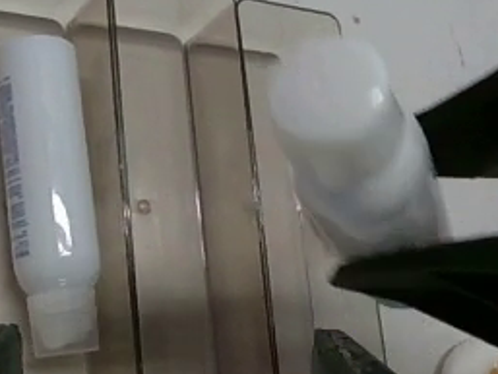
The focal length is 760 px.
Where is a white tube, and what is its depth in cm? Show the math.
Position in the image: (47, 185)
Opposite edges: (30, 35), (67, 353)
Apparent span = sqrt((67 - 30)**2 + (353 - 35)**2) = 320 px
Physical span ~ 16.0 cm
Depth = focal length * physical span / apparent span = 760 * 16.0 / 320 = 38.0 cm
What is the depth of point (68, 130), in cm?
38.0
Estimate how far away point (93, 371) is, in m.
0.411
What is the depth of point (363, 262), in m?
0.267
